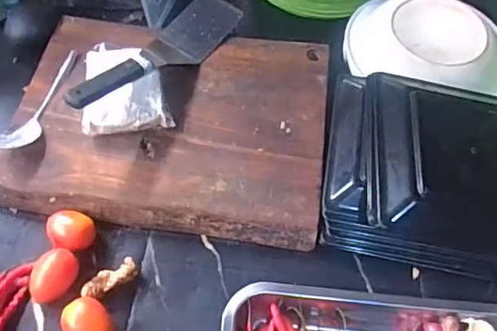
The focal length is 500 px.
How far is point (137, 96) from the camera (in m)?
0.593
